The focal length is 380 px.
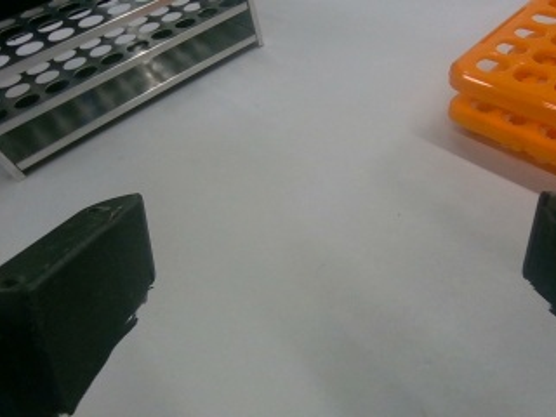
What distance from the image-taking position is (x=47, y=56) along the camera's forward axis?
0.901ft

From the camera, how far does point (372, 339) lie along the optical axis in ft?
0.56

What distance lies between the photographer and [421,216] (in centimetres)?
20.7

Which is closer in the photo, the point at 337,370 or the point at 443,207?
the point at 337,370

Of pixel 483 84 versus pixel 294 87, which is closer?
pixel 483 84

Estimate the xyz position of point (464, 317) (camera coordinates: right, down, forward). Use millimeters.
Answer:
(86, 50, 167)

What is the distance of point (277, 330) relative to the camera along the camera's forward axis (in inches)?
7.21

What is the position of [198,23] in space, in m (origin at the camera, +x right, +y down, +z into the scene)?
(-0.067, -0.158, 0.328)

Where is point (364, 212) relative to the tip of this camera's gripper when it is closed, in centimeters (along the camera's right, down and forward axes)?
(3.2, -0.4, 10.6)

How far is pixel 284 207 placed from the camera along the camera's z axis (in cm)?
23.3

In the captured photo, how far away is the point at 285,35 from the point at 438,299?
30.5 centimetres

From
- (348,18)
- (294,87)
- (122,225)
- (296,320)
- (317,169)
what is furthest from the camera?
(348,18)

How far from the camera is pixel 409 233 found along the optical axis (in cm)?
20.2

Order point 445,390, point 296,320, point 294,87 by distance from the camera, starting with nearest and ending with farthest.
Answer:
1. point 445,390
2. point 296,320
3. point 294,87

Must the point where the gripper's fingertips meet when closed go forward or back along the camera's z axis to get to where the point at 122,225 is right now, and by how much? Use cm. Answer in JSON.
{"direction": "back", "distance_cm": 3.3}

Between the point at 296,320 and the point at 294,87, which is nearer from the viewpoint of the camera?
the point at 296,320

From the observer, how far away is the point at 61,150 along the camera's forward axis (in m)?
0.32

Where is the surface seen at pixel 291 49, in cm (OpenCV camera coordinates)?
(1.3, -15.1, 35.9)

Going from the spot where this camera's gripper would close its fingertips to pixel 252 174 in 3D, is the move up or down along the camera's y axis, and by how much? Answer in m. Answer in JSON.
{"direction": "up", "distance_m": 0.029}

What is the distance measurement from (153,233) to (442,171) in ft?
0.60

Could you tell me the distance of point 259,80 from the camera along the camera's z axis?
0.33 m

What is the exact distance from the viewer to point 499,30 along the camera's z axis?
0.742 feet

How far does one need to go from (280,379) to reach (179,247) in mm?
101

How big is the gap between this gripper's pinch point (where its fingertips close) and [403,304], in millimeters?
88

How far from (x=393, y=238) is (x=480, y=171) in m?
0.07

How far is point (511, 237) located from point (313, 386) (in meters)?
0.12

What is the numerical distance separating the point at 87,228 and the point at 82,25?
10.99 inches
